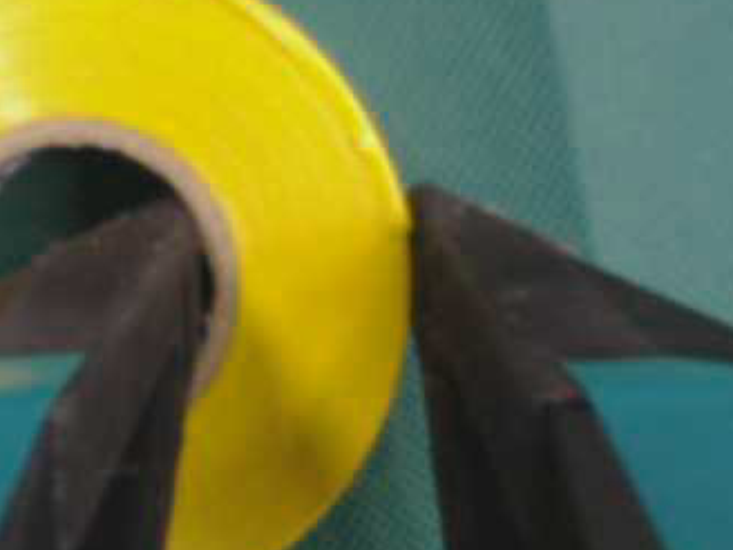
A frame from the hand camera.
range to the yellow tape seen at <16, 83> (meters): 0.141
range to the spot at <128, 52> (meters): 0.141
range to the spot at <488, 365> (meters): 0.113
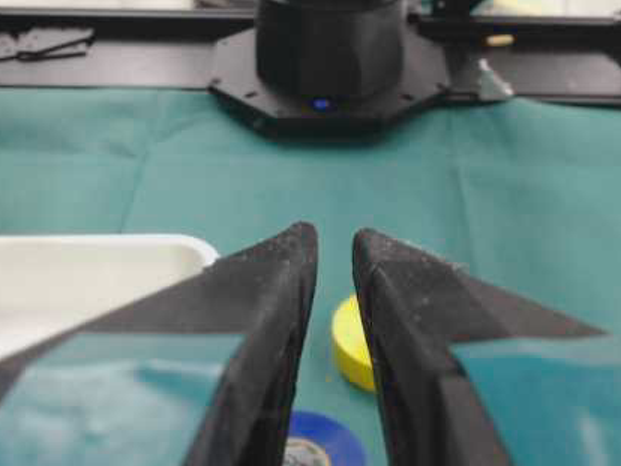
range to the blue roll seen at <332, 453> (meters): 0.475
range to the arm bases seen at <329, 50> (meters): 0.827
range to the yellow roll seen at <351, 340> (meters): 0.547
